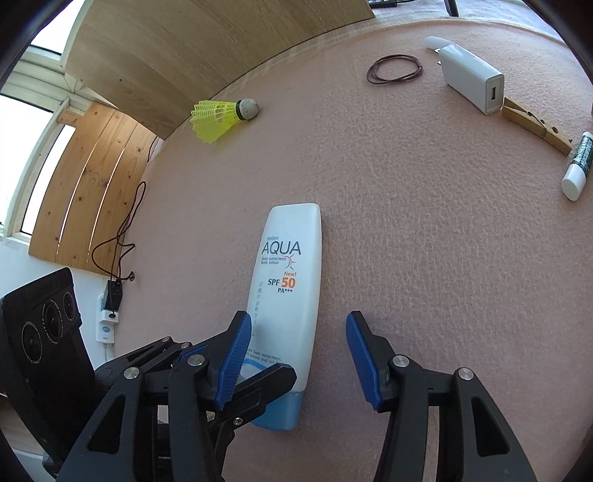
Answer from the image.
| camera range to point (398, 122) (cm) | 13 |
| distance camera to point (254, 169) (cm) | 20 |
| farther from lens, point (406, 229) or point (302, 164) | point (302, 164) |
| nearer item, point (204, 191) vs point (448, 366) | point (448, 366) |
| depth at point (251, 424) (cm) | 15 |
